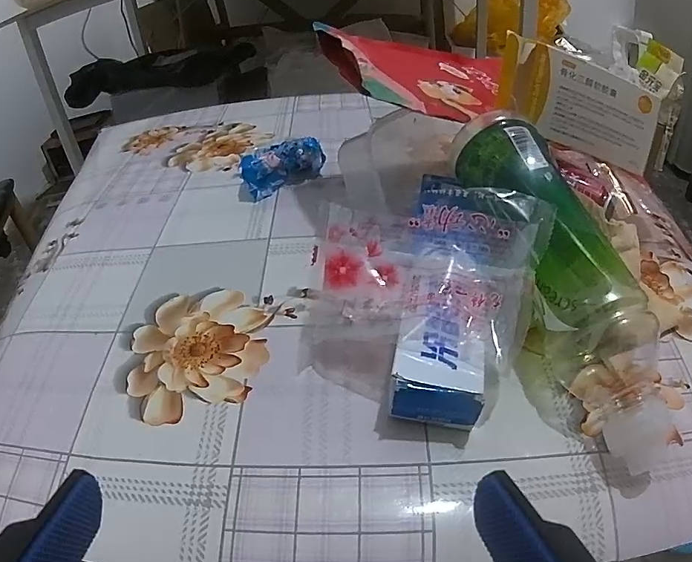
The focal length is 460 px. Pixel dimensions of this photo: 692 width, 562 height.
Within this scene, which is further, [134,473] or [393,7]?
[393,7]

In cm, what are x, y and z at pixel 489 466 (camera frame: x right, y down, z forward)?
(7.8, 9.3, 21.7)

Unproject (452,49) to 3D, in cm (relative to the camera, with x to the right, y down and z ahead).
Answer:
(44.2, -92.3, 162.3)

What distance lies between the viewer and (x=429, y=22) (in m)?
1.454

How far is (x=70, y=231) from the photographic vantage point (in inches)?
16.08

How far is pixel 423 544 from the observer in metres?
0.188

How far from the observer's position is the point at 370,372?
26.3cm

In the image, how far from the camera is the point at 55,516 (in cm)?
7.1

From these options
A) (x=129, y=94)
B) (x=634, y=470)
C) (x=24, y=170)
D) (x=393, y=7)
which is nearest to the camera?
(x=634, y=470)

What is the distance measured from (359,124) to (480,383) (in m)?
0.420

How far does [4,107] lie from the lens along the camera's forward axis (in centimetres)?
127.7

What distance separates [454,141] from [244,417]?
229mm

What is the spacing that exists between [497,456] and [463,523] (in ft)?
0.140

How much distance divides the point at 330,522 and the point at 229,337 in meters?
0.140

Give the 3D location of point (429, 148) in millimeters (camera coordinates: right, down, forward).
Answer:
(65, -102, 336)

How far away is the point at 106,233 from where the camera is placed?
39.7 centimetres

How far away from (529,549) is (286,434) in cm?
17.7

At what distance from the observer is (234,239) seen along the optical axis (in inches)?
14.76

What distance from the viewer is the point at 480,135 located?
0.942 ft

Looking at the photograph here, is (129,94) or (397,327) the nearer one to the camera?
(397,327)

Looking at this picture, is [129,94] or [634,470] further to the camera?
[129,94]

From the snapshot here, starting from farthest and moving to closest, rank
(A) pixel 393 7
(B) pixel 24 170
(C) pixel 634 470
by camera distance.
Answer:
(A) pixel 393 7 > (B) pixel 24 170 > (C) pixel 634 470

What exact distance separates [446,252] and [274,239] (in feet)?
0.562
